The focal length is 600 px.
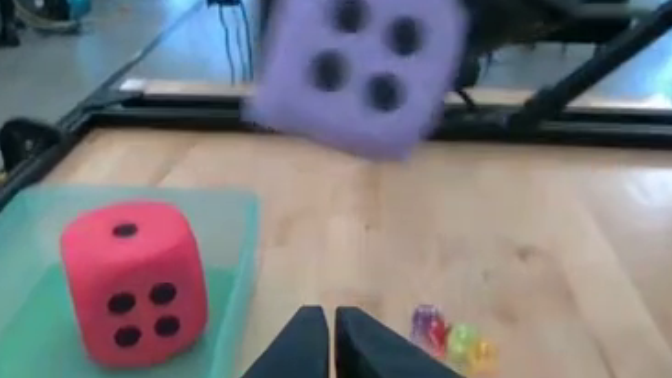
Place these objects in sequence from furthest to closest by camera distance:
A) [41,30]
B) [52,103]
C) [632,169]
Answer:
1. [41,30]
2. [52,103]
3. [632,169]

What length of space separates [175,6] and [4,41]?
1.31 metres

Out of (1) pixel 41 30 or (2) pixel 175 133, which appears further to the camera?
(1) pixel 41 30

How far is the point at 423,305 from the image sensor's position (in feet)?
1.40

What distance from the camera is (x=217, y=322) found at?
410 millimetres

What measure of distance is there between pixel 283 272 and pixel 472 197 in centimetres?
21.3

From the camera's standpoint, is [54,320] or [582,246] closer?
[54,320]

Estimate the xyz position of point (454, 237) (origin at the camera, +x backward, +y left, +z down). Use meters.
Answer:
(-0.518, -0.099, 0.042)

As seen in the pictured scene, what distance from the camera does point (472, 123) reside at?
0.69m

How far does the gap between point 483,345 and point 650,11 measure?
1.432 feet

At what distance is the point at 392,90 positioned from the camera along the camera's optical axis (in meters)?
0.25

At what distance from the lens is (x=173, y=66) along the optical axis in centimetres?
325.7

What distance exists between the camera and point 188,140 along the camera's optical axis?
0.68 meters

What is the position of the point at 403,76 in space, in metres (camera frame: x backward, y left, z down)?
(-0.249, -0.026, -0.046)

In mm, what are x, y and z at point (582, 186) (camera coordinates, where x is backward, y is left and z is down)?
(-606, -238, -2)

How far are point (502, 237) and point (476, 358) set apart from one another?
6.17 inches

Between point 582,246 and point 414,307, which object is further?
point 582,246

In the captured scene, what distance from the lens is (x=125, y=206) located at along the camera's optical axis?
38.0cm

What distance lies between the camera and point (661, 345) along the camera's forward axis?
0.41 m

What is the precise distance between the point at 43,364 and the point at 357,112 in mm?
274

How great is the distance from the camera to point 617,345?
16.16 inches

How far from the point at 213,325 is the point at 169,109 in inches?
15.25

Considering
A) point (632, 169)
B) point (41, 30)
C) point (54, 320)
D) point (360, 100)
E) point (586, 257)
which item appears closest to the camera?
point (360, 100)
